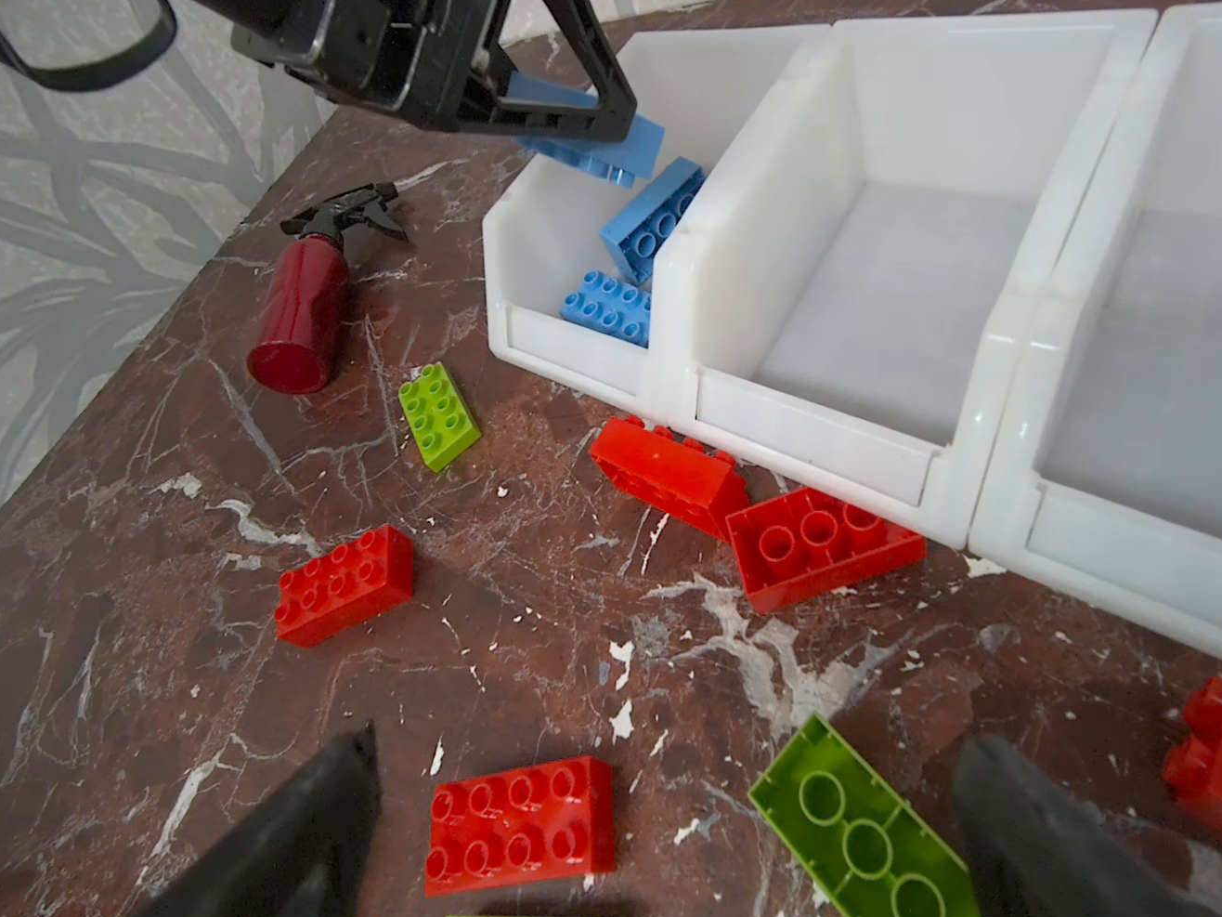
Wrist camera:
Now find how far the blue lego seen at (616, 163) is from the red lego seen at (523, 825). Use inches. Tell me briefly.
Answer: Just about 8.7 in.
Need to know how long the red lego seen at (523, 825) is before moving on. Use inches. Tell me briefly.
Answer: 2.6 in.
